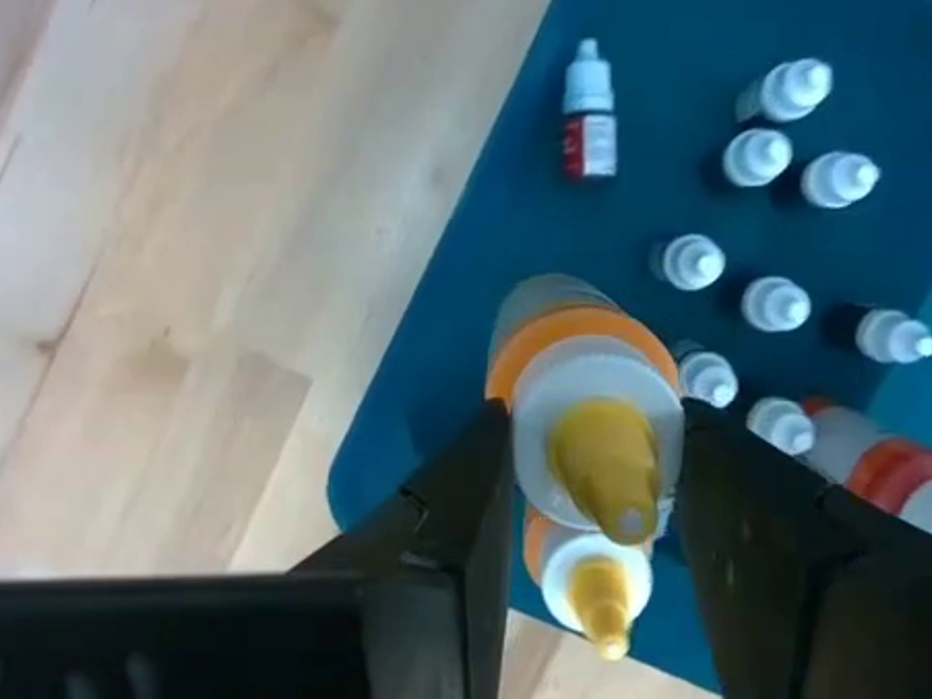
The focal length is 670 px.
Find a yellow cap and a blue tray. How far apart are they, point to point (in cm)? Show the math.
Yellow cap: pixel (602, 439), depth ≈ 9.5 cm
Blue tray: pixel (695, 25), depth ≈ 24.1 cm
Gap across the image ≈ 13.2 cm
Depth gap = 24.1 − 9.5 = 14.6 cm
Distance = √(gap across the image² + depth gap²) = √(13.2² + 14.6²) = 19.7 cm
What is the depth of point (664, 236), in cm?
24.9
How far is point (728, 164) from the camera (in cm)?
21.7
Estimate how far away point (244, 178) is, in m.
0.24
